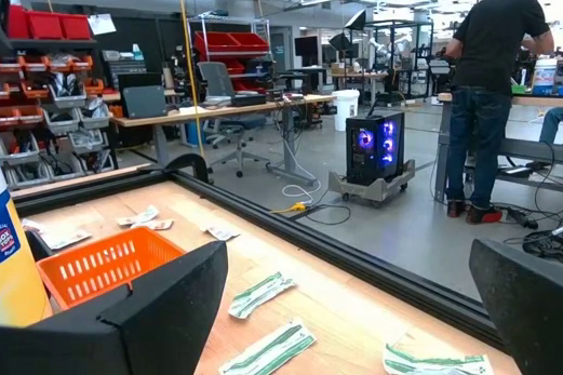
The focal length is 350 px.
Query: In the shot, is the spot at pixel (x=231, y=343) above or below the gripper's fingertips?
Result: below
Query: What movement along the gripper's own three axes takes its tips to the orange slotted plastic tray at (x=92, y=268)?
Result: 249 mm left, 153 mm down, 226 mm forward
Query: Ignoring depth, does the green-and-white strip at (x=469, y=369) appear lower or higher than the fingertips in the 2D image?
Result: lower
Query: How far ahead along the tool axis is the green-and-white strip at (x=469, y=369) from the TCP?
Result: 104 mm
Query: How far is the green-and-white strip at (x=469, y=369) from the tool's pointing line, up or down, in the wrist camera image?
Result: 162 mm down
